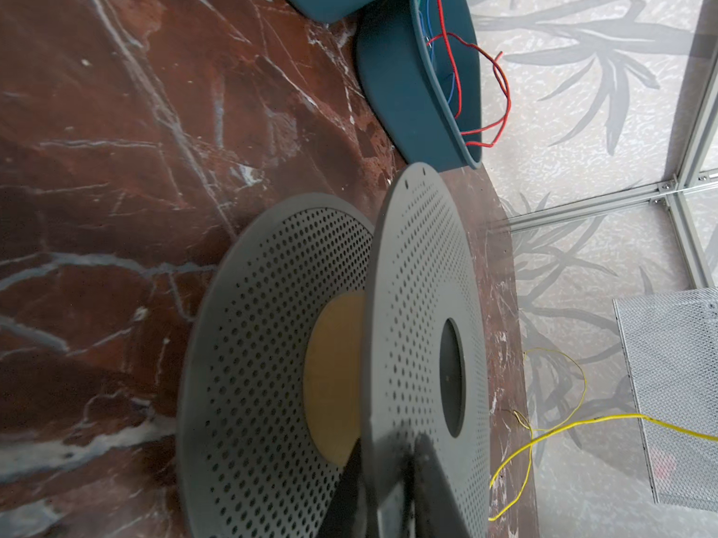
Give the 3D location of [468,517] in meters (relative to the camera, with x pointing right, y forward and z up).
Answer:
(0.047, 0.128, -0.097)

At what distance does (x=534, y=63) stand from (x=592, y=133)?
219mm

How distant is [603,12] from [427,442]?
61.5 centimetres

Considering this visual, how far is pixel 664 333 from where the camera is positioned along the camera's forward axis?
60.6cm

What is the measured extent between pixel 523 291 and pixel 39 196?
90.7cm

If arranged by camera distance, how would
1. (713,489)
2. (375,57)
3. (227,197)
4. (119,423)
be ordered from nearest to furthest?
(119,423)
(227,197)
(375,57)
(713,489)

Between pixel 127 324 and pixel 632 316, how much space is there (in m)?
0.827

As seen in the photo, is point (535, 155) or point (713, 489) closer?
point (713, 489)

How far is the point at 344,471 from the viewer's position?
78mm

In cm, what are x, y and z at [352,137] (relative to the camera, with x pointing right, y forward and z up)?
(-0.3, 25.4, 9.7)

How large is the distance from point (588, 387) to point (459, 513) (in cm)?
82.0

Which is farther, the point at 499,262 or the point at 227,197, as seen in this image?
the point at 499,262

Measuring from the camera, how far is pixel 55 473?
0.101 metres

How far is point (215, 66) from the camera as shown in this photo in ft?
0.542

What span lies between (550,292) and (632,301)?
196 millimetres

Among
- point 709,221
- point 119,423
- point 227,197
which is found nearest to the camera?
point 119,423

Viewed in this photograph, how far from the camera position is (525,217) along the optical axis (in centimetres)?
85.4

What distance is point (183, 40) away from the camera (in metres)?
0.154

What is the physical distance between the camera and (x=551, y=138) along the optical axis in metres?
0.625

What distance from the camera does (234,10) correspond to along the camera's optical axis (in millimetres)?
180

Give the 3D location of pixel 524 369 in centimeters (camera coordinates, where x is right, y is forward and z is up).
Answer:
(42.5, 76.2, -23.9)

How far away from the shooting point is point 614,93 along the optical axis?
523 millimetres

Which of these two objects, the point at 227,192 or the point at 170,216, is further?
the point at 227,192
